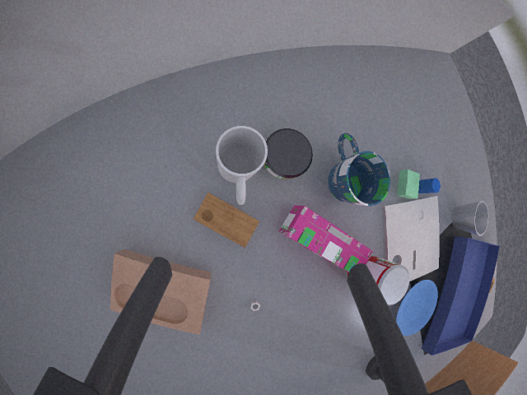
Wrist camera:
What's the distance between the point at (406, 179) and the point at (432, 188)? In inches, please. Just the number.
2.6

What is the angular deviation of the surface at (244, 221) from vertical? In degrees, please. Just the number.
90

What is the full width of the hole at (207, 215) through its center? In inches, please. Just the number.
0.8

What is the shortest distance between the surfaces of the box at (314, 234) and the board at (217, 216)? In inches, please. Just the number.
1.6

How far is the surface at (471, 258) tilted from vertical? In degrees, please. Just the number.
90

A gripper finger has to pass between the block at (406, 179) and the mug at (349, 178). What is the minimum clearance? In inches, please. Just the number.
3.7

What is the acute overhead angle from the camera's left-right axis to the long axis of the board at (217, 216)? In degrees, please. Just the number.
29

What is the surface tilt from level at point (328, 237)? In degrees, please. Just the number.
0

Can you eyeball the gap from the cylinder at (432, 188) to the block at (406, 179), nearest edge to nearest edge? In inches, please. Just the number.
0.6

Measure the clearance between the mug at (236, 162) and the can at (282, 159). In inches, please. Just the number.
0.4

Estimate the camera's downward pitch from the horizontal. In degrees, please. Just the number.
80

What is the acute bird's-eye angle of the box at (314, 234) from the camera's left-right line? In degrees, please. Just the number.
32

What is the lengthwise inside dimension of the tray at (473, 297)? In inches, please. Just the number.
13.3

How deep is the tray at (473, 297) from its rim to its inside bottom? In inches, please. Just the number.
1.8

